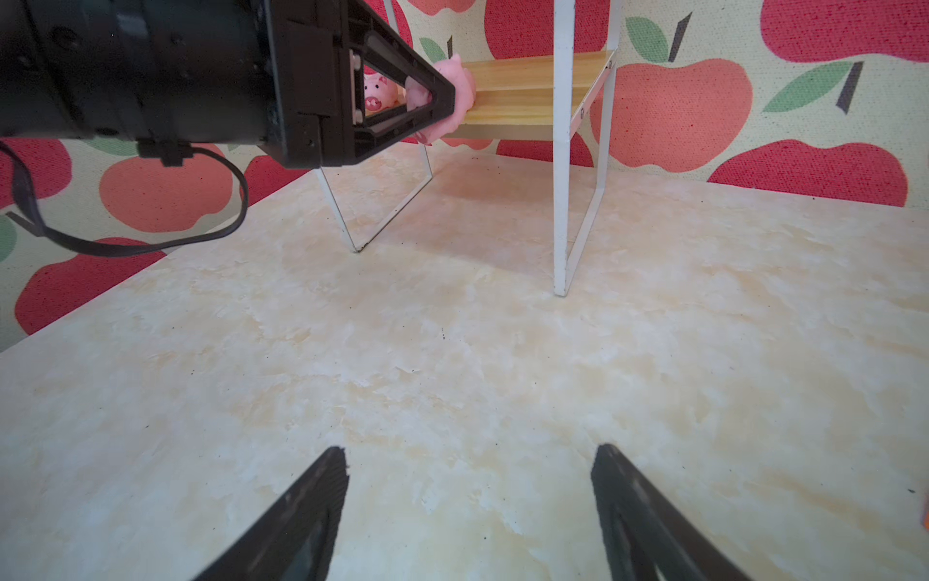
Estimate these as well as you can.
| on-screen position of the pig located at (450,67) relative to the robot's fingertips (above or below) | above |
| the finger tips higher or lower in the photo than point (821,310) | lower |
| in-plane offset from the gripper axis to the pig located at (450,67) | 0.01 m to the left and 0.10 m up |
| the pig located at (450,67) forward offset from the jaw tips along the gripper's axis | 0.17 m |
